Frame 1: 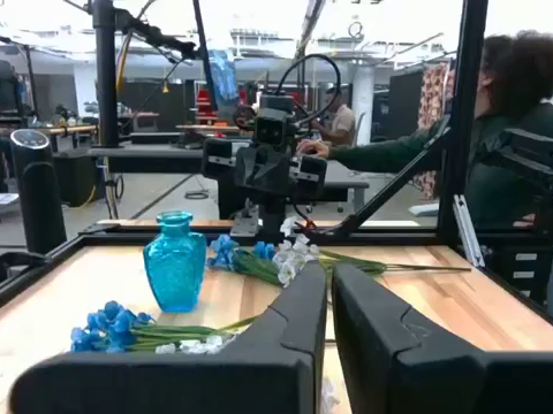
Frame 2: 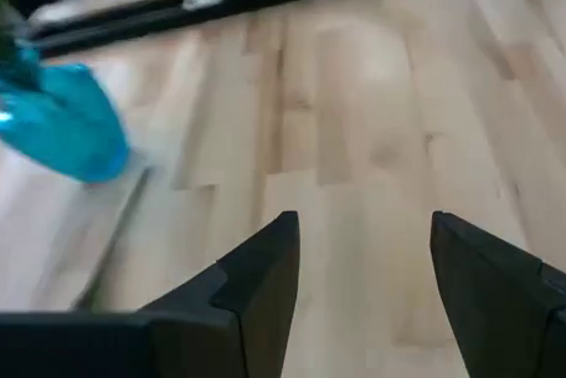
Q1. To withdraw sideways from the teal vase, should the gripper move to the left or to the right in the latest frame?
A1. Right

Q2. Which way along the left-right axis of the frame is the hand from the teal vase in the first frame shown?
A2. Right

